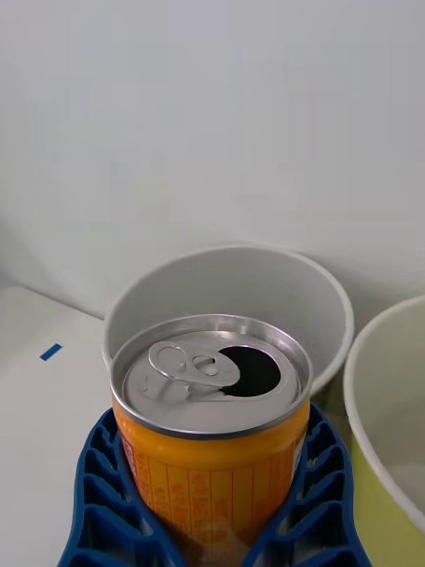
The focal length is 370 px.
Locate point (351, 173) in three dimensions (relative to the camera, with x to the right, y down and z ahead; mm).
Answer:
(111, -87, 292)

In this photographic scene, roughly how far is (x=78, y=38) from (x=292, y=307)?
1.098ft

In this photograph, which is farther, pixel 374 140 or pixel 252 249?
pixel 252 249

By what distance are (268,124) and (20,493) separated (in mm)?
492

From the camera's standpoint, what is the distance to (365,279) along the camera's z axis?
34.1 centimetres

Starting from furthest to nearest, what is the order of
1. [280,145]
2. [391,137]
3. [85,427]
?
1. [85,427]
2. [280,145]
3. [391,137]

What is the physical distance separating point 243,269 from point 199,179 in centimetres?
10.2

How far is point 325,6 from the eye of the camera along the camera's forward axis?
0.239 meters

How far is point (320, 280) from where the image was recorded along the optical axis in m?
0.330

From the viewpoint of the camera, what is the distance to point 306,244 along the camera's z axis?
0.352 m

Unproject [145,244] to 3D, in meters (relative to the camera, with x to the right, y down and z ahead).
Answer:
(-0.087, -0.051, 0.478)

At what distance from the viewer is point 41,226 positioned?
1.944 ft

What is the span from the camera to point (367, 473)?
0.225 m

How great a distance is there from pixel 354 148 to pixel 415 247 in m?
0.095

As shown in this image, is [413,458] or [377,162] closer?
[377,162]

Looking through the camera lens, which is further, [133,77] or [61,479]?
[61,479]

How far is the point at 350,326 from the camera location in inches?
10.83

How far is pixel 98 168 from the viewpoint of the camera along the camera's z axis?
440mm

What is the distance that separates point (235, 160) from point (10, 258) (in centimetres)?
58.0

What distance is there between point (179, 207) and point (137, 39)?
161 mm

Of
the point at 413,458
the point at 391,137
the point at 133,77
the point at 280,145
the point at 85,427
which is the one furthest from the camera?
the point at 85,427

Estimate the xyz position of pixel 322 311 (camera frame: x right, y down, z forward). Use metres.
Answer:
(0.098, 0.025, 0.329)

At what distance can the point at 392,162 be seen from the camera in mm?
272
